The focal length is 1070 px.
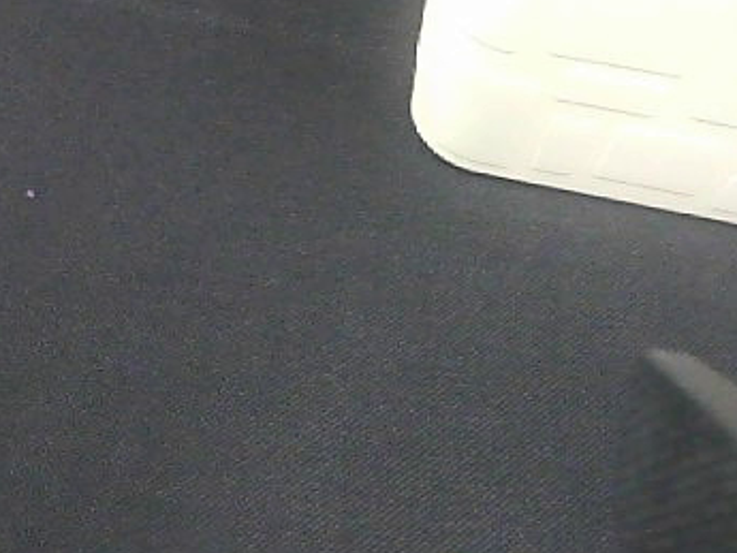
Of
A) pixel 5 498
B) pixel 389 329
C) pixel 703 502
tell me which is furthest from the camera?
pixel 389 329

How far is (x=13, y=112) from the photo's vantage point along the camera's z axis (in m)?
0.441

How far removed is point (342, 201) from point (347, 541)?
138mm

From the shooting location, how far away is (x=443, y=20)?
1.279ft

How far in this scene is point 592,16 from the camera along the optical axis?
35.2 cm

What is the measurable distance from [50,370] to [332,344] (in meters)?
0.102

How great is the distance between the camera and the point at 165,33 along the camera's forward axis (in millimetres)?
477

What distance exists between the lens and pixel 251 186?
1.432ft

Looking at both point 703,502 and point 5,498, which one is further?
point 5,498

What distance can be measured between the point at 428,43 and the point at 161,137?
0.120 metres

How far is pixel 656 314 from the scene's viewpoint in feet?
1.405

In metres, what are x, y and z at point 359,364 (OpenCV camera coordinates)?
(-0.003, 0.032, 0.400)

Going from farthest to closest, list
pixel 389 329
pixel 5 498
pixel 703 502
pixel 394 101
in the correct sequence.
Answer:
pixel 394 101 > pixel 389 329 > pixel 5 498 > pixel 703 502

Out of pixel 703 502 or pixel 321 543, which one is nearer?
pixel 703 502

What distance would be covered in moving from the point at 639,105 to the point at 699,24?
0.047 meters

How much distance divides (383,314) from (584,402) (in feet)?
0.259

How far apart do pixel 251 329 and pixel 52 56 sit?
0.163 m

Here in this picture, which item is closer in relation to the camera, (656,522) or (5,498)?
(656,522)

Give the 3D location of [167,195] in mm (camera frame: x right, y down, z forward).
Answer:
(-82, -33, 429)

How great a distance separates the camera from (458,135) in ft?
1.419

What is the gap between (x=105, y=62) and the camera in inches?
18.24

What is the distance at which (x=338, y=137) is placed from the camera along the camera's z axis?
1.500ft

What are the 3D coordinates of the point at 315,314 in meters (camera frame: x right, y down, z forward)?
(-0.020, 0.014, 0.408)
